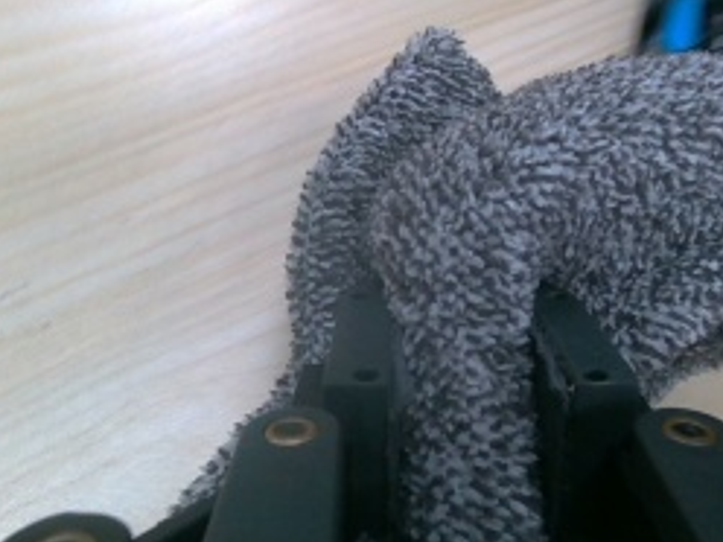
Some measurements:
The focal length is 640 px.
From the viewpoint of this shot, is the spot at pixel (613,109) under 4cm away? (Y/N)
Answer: N.
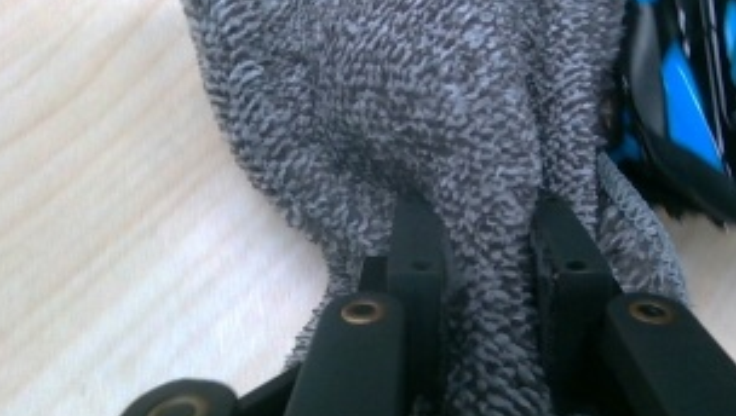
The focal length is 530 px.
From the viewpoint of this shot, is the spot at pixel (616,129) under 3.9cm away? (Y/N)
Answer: N.
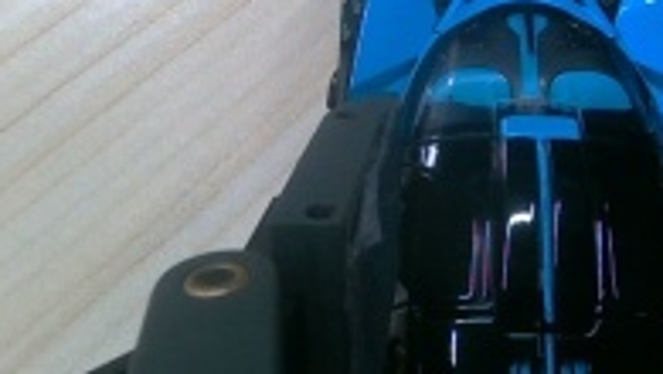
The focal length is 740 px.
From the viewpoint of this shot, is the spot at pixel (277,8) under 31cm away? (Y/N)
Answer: Y.
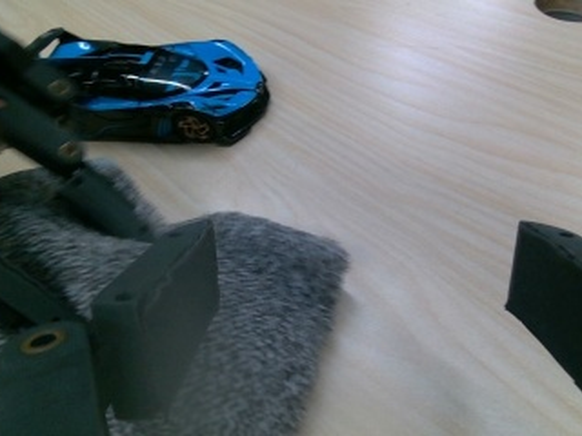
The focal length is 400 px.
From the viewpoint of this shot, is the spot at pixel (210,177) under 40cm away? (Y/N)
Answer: Y.
